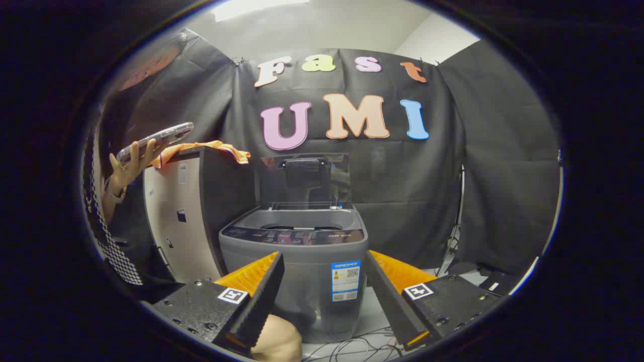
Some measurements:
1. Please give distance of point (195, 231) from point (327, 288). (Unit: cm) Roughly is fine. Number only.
37
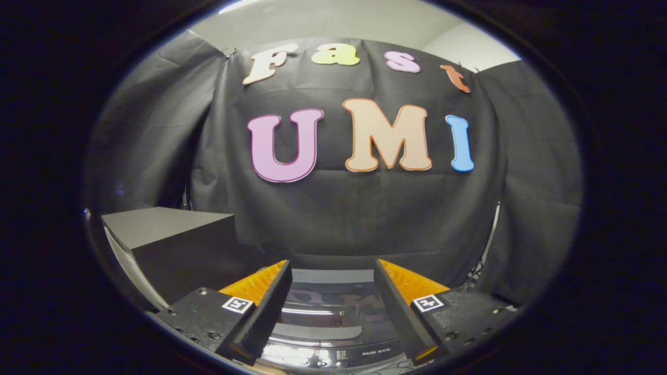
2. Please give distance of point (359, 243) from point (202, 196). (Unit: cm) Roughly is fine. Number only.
70
